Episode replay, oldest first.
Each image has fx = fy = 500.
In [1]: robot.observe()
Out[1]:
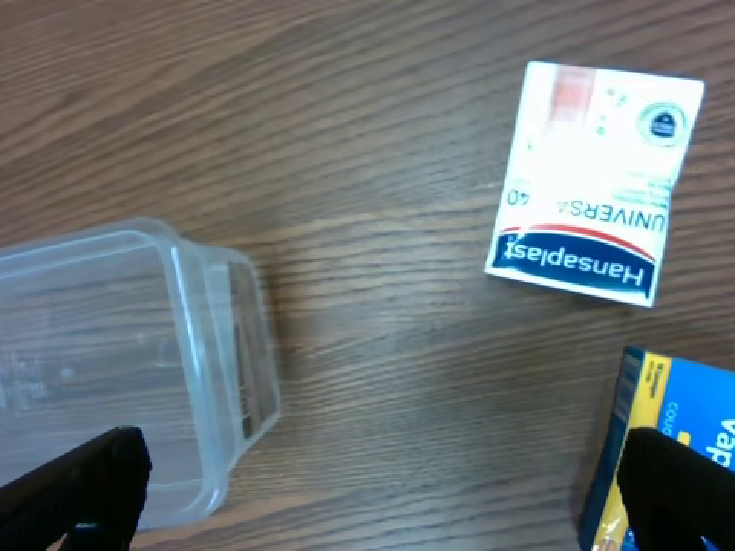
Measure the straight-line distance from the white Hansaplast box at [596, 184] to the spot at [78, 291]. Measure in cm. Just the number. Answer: 32.5
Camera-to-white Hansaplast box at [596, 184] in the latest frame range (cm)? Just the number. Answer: 23.0
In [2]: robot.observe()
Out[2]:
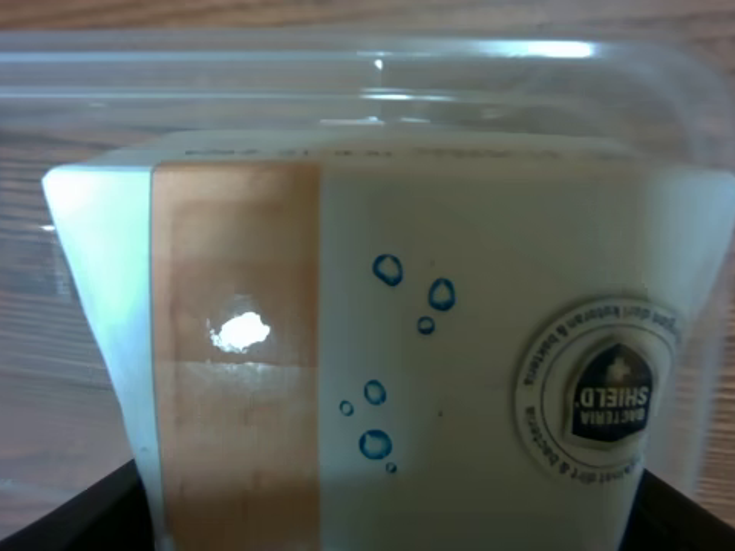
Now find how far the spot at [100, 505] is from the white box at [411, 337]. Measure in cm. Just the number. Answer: 4.6
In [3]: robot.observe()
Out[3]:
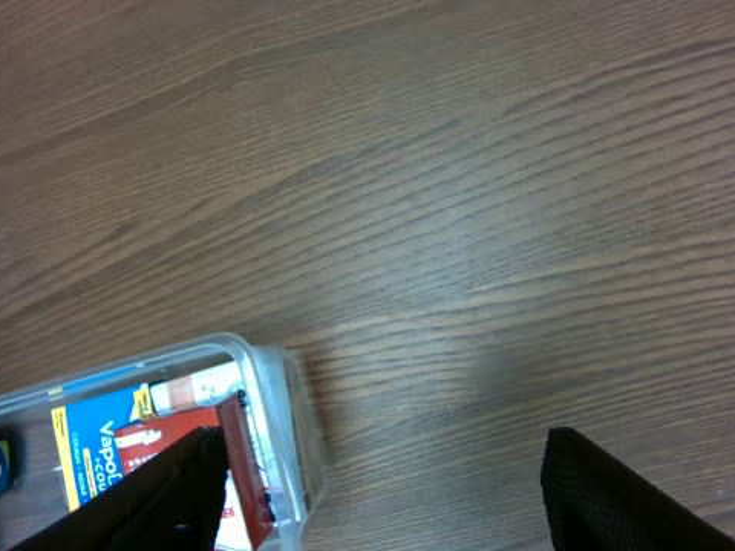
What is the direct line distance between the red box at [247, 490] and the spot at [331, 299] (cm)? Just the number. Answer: 13.6
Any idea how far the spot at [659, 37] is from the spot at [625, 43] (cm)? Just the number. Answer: 2.2
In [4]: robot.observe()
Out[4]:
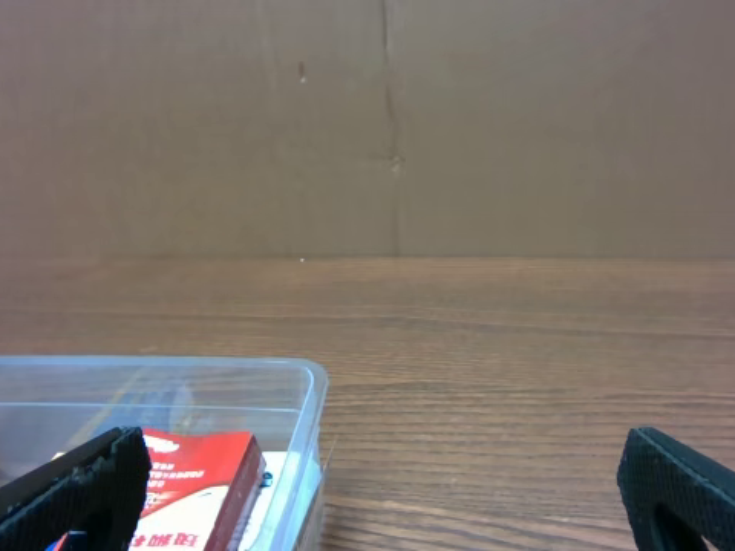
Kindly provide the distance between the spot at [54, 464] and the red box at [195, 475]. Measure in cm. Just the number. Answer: 18.5
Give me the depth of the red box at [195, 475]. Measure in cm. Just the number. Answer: 24.4
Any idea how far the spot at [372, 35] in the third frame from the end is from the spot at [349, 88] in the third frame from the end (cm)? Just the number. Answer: 2.0
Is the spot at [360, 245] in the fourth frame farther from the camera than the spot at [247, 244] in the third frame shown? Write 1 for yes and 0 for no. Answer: 1
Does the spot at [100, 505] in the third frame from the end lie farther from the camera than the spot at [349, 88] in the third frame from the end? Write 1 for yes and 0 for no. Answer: 0
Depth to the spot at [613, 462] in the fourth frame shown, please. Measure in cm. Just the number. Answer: 32.0
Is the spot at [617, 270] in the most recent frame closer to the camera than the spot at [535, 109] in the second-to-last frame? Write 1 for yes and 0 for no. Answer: 0
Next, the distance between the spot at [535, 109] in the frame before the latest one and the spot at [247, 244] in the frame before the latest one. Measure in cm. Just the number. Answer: 22.8
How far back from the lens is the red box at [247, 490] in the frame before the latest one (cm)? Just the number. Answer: 28.5
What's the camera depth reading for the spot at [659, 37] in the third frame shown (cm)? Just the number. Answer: 32.7
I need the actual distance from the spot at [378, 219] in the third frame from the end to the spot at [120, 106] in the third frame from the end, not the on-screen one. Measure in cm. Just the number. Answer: 19.3
